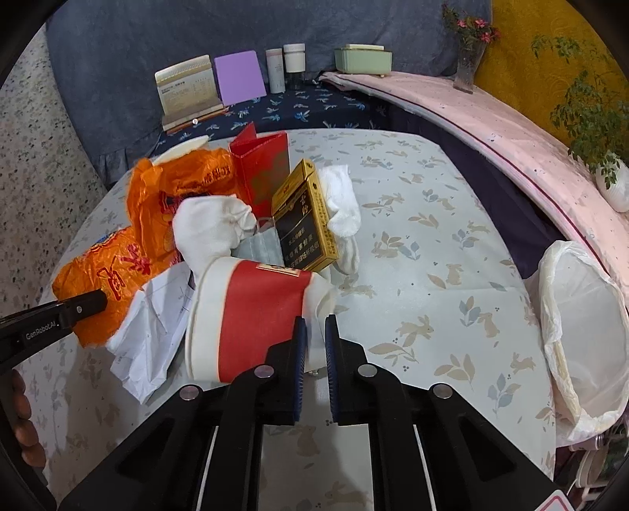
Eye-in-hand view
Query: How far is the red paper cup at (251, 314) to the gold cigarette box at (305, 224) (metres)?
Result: 0.078 m
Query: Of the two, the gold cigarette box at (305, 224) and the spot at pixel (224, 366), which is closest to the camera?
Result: the spot at pixel (224, 366)
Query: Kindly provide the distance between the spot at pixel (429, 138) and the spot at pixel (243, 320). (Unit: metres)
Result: 0.715 m
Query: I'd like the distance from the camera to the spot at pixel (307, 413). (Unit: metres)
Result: 0.137 m
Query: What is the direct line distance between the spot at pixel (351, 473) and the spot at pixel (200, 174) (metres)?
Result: 0.268 m
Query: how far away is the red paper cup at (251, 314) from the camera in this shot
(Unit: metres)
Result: 0.133 m
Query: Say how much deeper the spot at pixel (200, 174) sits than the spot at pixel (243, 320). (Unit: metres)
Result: 0.070 m
